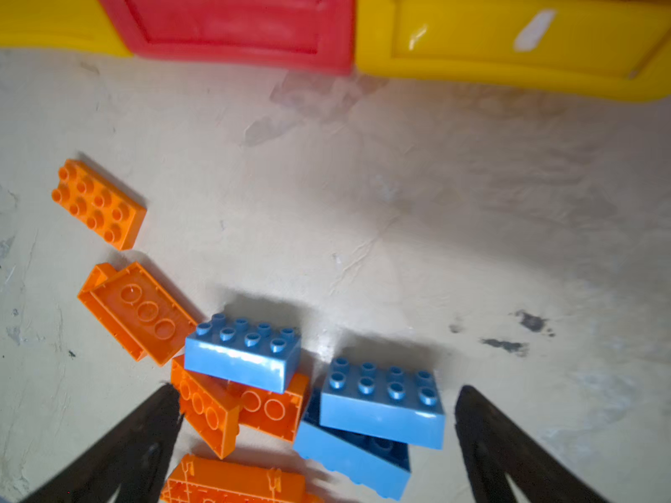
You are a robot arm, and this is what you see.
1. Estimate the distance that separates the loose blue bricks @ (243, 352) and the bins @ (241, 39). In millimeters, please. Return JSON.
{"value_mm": 150}
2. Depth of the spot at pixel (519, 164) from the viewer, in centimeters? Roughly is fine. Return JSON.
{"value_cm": 15}
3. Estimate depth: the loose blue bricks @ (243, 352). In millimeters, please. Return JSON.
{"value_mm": 160}
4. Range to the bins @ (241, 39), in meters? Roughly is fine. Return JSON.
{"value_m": 0.13}
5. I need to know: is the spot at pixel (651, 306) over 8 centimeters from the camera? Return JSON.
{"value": true}
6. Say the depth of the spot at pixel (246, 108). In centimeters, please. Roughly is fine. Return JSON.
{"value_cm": 17}
